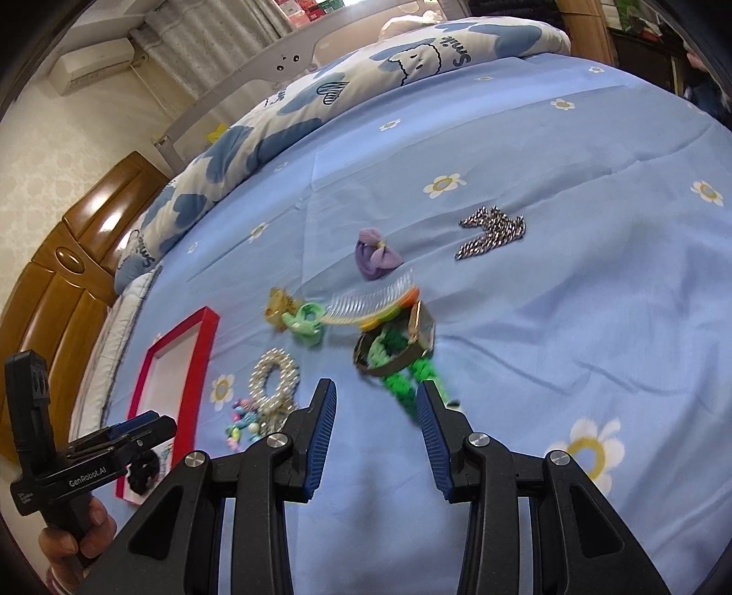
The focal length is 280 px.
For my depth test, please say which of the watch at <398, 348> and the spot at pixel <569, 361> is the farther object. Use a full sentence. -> Of the watch at <398, 348> and the spot at pixel <569, 361>, the one with the larger depth is the watch at <398, 348>.
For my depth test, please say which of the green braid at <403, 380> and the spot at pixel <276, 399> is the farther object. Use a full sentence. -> Of the green braid at <403, 380> and the spot at pixel <276, 399>, the one with the larger depth is the spot at pixel <276, 399>.
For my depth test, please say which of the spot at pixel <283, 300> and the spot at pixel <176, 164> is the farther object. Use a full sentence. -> Of the spot at pixel <283, 300> and the spot at pixel <176, 164>, the one with the larger depth is the spot at pixel <176, 164>.
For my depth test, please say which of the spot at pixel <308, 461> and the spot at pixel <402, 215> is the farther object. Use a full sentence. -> Of the spot at pixel <308, 461> and the spot at pixel <402, 215>, the one with the larger depth is the spot at pixel <402, 215>.
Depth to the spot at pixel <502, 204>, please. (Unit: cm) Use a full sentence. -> The camera sees the spot at pixel <502, 204> at a depth of 23.7cm.
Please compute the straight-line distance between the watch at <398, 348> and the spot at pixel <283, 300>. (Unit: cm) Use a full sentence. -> The segment joining the watch at <398, 348> and the spot at pixel <283, 300> has a length of 13.9cm.
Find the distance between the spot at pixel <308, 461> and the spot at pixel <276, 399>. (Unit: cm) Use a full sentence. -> The direct distance between the spot at pixel <308, 461> and the spot at pixel <276, 399> works out to 15.8cm.
